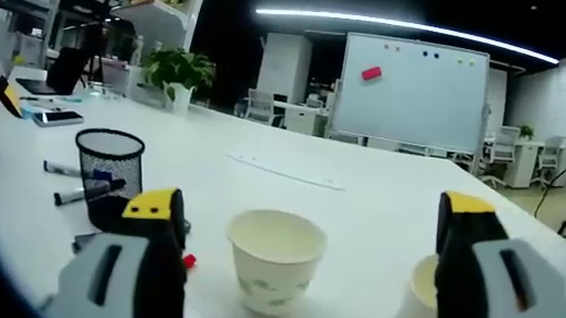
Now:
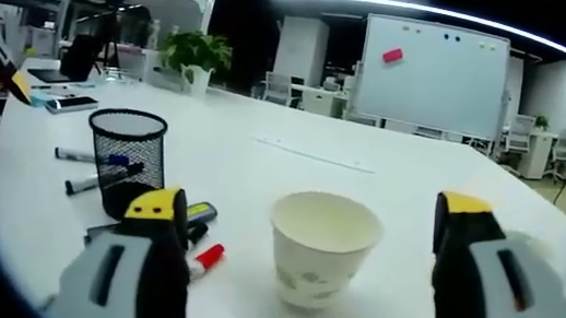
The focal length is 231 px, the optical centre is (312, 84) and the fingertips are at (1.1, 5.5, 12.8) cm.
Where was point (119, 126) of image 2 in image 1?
[102, 145]
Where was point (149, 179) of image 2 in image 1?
[129, 195]
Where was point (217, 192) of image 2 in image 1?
[194, 208]
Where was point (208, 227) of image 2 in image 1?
[186, 238]
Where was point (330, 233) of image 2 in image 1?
[279, 246]
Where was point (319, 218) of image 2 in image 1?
[272, 232]
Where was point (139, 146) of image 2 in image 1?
[119, 165]
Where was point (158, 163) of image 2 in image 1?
[137, 181]
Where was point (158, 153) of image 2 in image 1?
[137, 171]
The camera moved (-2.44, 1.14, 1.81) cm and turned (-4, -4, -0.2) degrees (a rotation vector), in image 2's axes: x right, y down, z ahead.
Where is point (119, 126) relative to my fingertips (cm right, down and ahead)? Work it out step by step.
Match in image 1: (102, 145)
Lens distortion: too large to triangulate
Depth ≈ 17.9 cm
Right of the camera ≈ -20.7 cm
Down from the camera ≈ 4.5 cm
Offset = (right, down, depth) - fingertips = (-20.7, 4.5, 17.9) - (1.1, 5.5, 12.8) = (-21.8, -1.0, 5.1) cm
If I closed now, would that point be between the fingertips? no
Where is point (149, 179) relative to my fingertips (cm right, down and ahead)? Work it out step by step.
Match in image 1: (129, 195)
Lens distortion: too large to triangulate
Depth ≈ 16.1 cm
Right of the camera ≈ -15.3 cm
Down from the camera ≈ 8.9 cm
Offset = (right, down, depth) - fingertips = (-15.3, 8.9, 16.1) - (1.1, 5.5, 12.8) = (-16.4, 3.4, 3.3) cm
If I closed now, would that point be between the fingertips? no
